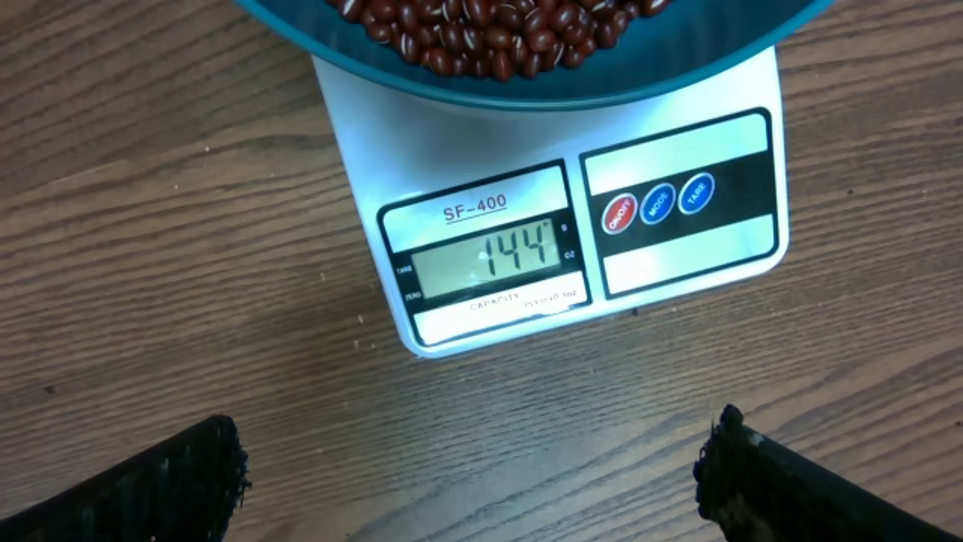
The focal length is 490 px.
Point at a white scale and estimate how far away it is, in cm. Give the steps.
Position in the image: (549, 219)
Edge pixels: (359, 208), (786, 198)
Span in pixels = √((786 − 359)² + (208 − 198)²) = 427 px
True span ≈ 15.5 cm
Distance = focal length × true span / span in pixels = 490 × 15.5 / 427 = 17.8 cm
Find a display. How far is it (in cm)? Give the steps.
Position in the image: (513, 250)
Edge pixels: (419, 276), (556, 240)
Span in pixels = √((556 − 419)² + (276 − 240)²) = 142 px
True span ≈ 5.2 cm
Distance = focal length × true span / span in pixels = 490 × 5.2 / 142 = 17.9 cm
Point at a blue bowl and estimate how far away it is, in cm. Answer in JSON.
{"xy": [710, 47], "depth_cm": 9.8}
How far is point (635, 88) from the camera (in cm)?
9.0
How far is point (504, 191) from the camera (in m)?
0.173
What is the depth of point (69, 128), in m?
0.183
